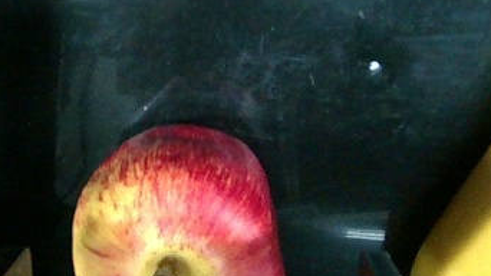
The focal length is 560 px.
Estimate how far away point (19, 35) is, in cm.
21.3
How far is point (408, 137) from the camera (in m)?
0.217
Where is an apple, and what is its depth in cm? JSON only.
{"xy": [178, 240], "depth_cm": 16.1}
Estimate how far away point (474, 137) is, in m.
0.216
